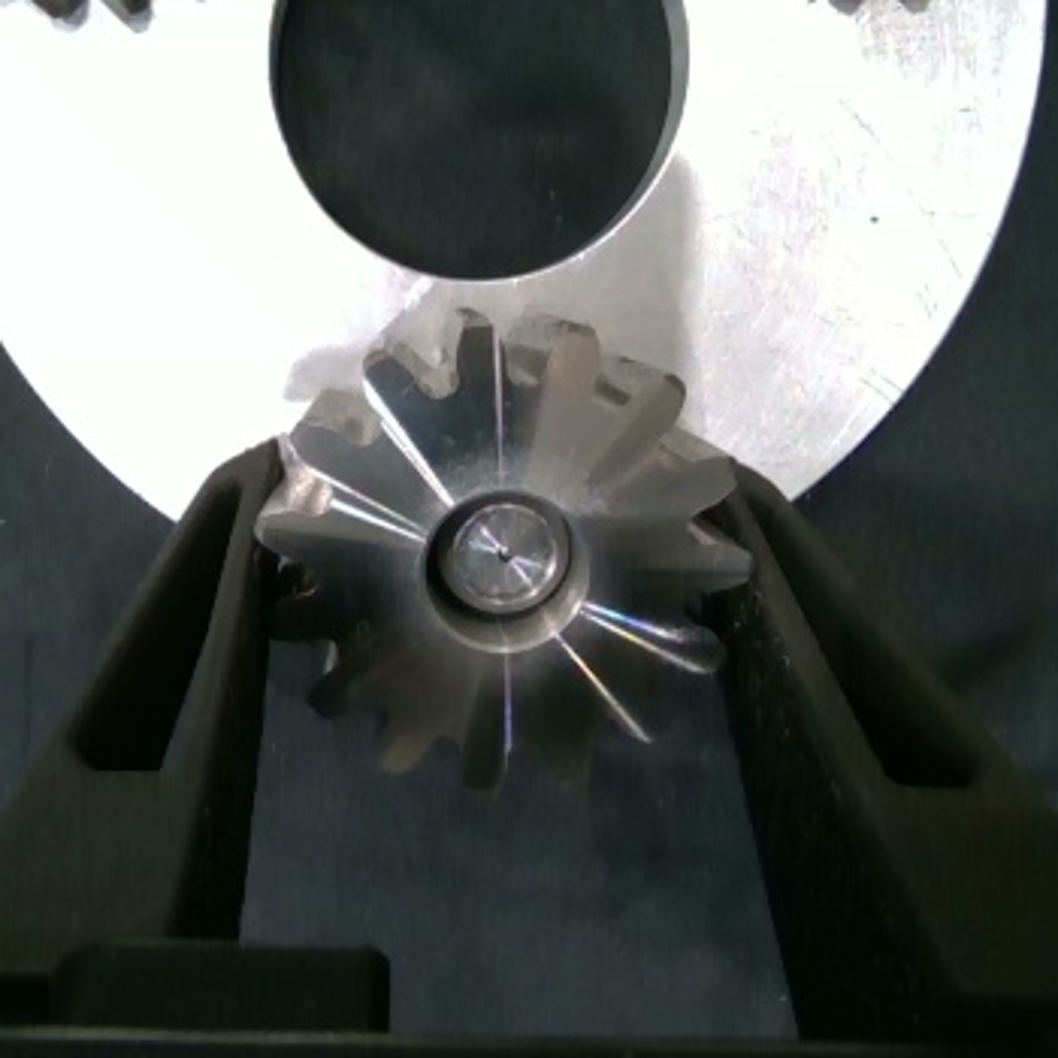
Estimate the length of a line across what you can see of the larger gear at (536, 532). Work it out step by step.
Physical span ≈ 4.7 cm
Edges: (322, 640), (708, 447)
Span in pixels = √((708 - 322)² + (640 - 447)²) = 432 px
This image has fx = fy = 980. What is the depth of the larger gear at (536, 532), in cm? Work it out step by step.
Distance = focal length · physical span / span in pixels = 980 · 4.7 / 432 = 10.7 cm
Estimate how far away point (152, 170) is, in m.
0.120
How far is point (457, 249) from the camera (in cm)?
12.8
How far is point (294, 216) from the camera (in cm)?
12.2
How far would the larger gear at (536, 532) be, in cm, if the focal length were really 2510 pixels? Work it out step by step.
Distance = focal length · physical span / span in pixels = 2510 · 4.7 / 432 = 27.3 cm
